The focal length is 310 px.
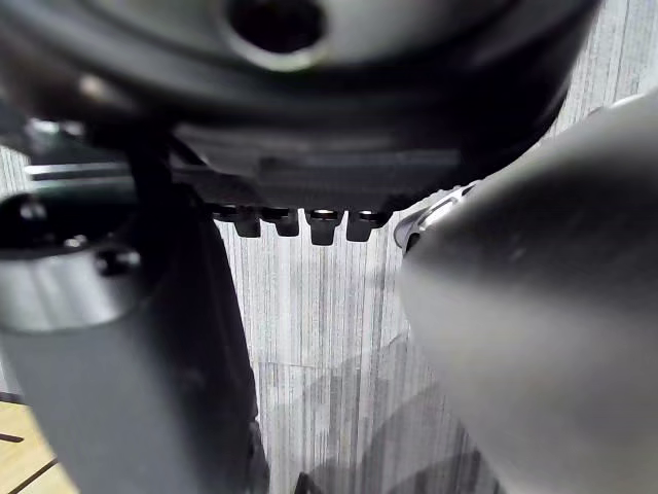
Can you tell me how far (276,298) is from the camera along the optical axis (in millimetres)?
741

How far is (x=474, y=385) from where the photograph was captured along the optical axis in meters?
0.13

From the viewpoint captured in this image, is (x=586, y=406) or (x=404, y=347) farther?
(x=404, y=347)

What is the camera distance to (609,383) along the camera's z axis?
86 mm

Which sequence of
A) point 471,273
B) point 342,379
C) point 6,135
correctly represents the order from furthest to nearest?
1. point 342,379
2. point 471,273
3. point 6,135

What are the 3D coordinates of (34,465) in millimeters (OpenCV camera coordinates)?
(-528, 377, 521)

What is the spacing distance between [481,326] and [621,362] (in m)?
0.04

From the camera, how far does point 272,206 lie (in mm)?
77

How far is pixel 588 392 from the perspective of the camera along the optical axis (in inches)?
3.53

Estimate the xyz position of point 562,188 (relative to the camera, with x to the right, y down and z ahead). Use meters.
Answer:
(0.084, -0.023, 0.115)

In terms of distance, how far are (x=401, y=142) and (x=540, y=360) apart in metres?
0.09

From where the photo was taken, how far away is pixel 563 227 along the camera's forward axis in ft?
0.36

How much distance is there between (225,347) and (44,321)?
29 millimetres

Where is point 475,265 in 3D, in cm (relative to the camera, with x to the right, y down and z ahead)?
(6.1, 0.6, 13.5)

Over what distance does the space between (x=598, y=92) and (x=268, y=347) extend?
865 millimetres

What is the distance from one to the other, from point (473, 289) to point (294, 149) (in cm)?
11.0

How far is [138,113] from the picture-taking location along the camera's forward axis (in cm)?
4.6

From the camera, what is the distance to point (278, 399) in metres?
0.80

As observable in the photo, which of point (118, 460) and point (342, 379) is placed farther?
point (342, 379)

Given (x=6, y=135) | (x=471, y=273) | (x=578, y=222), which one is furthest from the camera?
(x=471, y=273)

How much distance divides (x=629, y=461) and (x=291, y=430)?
86.0 cm

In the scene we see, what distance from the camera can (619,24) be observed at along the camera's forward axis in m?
0.53
